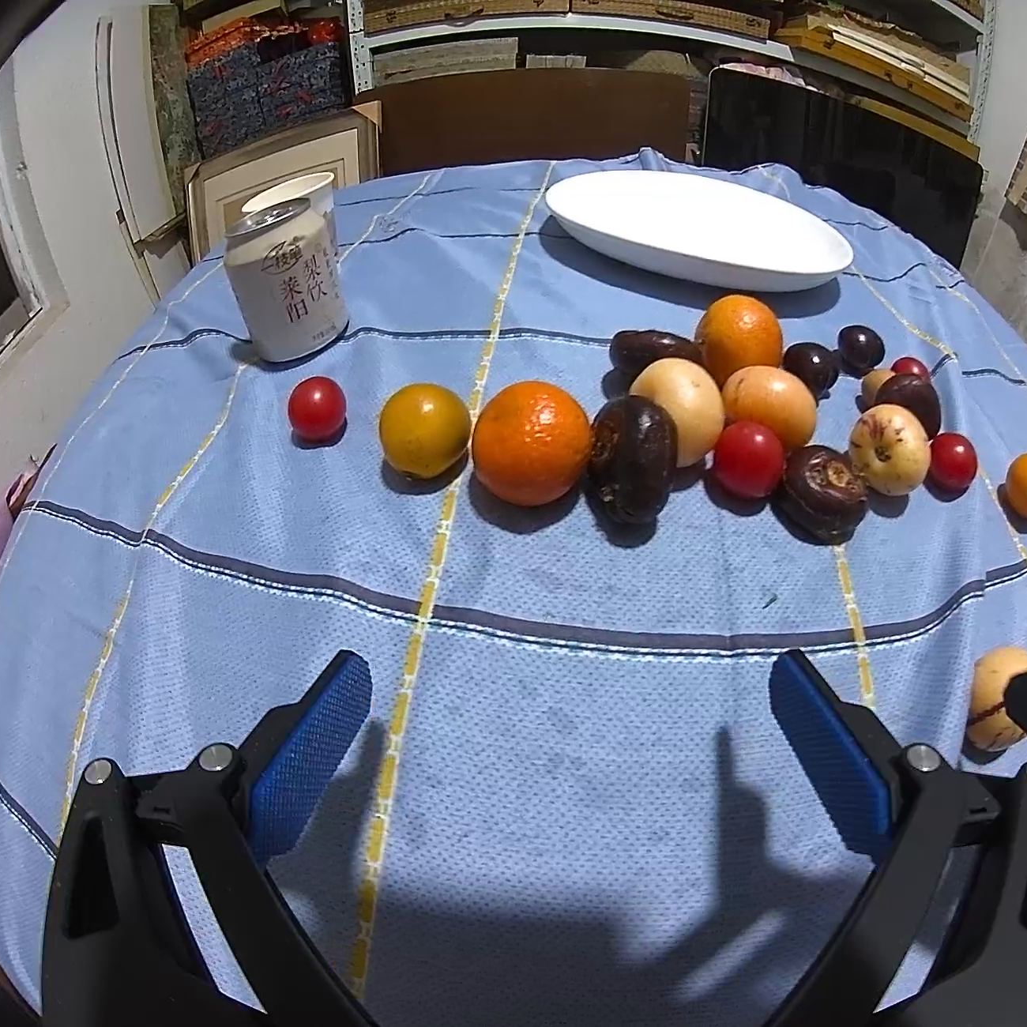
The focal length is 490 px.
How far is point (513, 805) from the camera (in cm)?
12.2
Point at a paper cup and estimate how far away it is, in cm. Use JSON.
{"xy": [319, 186], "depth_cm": 24.5}
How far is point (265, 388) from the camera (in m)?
0.231
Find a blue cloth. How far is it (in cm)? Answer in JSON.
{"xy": [608, 840], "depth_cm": 11.6}
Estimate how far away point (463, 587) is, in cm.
16.5
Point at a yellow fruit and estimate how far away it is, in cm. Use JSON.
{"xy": [424, 422], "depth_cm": 17.3}
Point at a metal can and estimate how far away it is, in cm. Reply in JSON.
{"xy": [280, 254], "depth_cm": 19.3}
